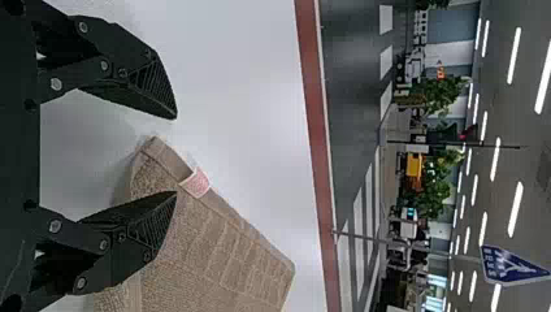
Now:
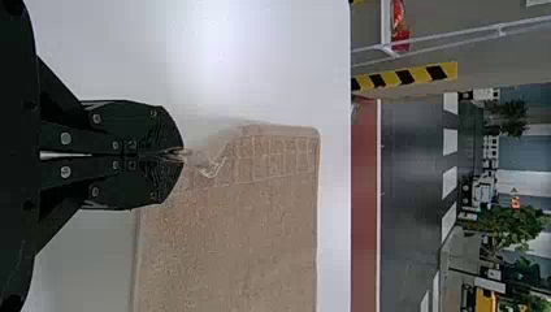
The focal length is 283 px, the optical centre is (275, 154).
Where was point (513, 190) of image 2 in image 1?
[439, 62]
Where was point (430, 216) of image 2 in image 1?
[371, 97]
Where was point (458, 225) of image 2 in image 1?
[393, 102]
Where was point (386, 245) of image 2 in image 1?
[334, 129]
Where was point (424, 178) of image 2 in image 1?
[363, 59]
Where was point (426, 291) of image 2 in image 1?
[370, 164]
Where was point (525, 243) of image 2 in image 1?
[446, 108]
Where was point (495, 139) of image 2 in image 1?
[425, 13]
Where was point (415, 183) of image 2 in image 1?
[355, 66]
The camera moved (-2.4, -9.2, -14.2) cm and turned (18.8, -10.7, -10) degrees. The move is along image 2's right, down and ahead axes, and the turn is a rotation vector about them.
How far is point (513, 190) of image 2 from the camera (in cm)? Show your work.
Same point in image 1: (439, 62)
Lens distortion: small
With the camera's turn undone = (439, 62) rotated by (-18.8, 10.7, 10) degrees = (518, 189)
Parallax in x = 518 - 513 = 5 px, too small to triangulate
Depth by eye: about 1125.7 cm
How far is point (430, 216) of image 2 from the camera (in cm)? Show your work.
Same point in image 1: (371, 97)
Lens distortion: small
With the camera's turn undone = (371, 97) rotated by (-18.8, 10.7, 10) degrees = (436, 214)
Parallax in x = 436 - 430 = 6 px, too small to triangulate
Depth by eye: about 494.3 cm
